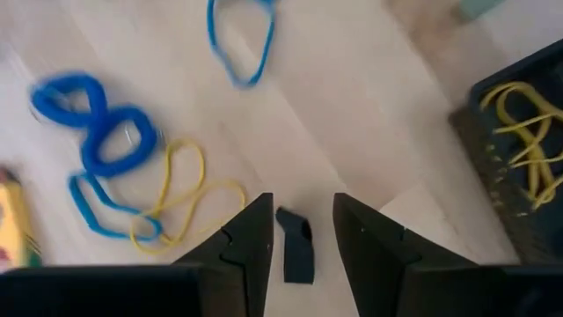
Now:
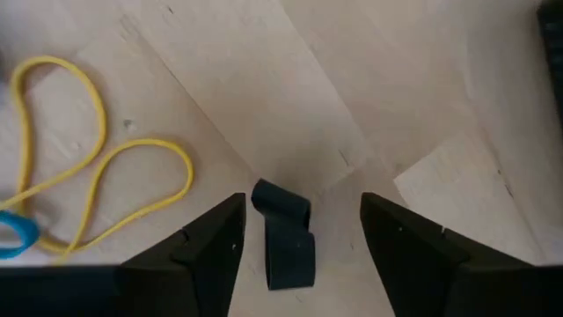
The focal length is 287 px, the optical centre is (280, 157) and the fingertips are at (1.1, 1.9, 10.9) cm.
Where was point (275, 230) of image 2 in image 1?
[290, 241]
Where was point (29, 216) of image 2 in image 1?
[159, 220]
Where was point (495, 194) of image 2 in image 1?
[446, 232]
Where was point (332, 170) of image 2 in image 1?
[324, 204]
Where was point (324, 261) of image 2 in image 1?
[321, 268]
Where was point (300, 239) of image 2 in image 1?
[304, 248]
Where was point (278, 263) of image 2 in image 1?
[290, 260]
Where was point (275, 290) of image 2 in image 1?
[288, 282]
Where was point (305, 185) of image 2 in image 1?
[308, 213]
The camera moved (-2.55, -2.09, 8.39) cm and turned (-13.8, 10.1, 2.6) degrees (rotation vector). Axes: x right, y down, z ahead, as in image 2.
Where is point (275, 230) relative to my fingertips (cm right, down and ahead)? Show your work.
In image 1: (290, 241)
Lens distortion: small
Corrected for the turn = (290, 241) rotated by (13.8, -10.1, -2.6) degrees = (242, 170)
Disparity in y = 170 - 230 = -60 px
Pixels from centre = 170 - 157 = 13 px
Depth = (focal length * move down - pixels from centre * move ahead) / disparity = (287 * (-2.09) - 13 * 8.39) / (-60) = (-599.83 - 109.07) / (-60) = -708.9 / (-60) = 11.8 cm
Right of the camera = (x - centre x) * depth / focal length = (275 - 280) * 11.8 / 287 = -0.2 cm
Down from the camera = (y - centre y) * depth / focal length = (230 - 157) * 11.8 / 287 = 3.0 cm
Offset = (right, down, depth) - fingertips = (-0.2, 3.0, 11.8) - (1.1, 1.9, 10.9) = (-1.3, 1.1, 0.9) cm
Would closing now pinch that exact spot? maybe
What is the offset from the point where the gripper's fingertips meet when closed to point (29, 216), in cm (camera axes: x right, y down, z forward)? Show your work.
In image 1: (159, 220)
Lens distortion: small
Corrected for the turn = (159, 220) rotated by (13.8, -10.1, -2.6) degrees = (100, 159)
Disparity in x = 100 - 29 = 71 px
Pixels from centre = 100 - 280 = -180 px
Depth = (focal length * move right - pixels from centre * move ahead) / disparity = (287 * (-2.55) - (-180) * 8.39) / 71 = (-731.85 - (-1510.2)) / 71 = 778.35 / 71 = 11.0 cm
Right of the camera = (x - centre x) * depth / focal length = (29 - 280) * 11.0 / 287 = -9.6 cm
Down from the camera = (y - centre y) * depth / focal length = (216 - 157) * 11.0 / 287 = 2.3 cm
Offset = (right, down, depth) - fingertips = (-9.6, 2.3, 11.0) - (1.1, 1.9, 10.9) = (-10.7, 0.4, 0.1) cm
Would closing now pinch that exact spot? no
